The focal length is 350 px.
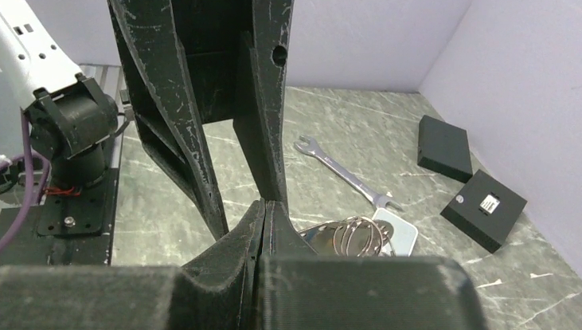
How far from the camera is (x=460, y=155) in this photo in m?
0.70

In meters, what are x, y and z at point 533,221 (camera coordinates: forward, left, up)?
(0.646, -0.449, -0.104)

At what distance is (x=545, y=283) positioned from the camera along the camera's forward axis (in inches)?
21.45

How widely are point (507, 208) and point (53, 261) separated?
2.284 ft

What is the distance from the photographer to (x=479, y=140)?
757 millimetres

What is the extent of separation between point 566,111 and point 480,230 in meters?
0.26

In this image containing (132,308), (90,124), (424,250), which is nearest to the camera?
(132,308)

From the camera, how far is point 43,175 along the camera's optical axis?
0.44 meters

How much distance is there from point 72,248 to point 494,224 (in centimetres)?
62.5

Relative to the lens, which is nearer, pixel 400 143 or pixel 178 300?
pixel 178 300

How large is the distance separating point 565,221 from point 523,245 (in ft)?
0.27

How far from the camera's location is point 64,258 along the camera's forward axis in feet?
1.29

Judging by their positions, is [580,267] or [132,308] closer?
[132,308]

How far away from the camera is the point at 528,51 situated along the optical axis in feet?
2.15

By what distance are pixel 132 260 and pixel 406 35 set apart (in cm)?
73.0

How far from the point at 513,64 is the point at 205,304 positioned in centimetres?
81.0

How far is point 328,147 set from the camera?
659mm

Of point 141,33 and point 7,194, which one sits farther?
point 7,194

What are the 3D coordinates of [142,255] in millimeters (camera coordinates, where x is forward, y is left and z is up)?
(422, 184, -112)

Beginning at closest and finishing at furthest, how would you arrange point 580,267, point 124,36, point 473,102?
point 124,36 → point 580,267 → point 473,102

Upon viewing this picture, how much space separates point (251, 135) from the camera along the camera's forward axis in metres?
0.17

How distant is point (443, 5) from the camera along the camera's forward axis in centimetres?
77.1

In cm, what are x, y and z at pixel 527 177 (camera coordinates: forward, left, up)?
(66.0, -44.7, -2.4)
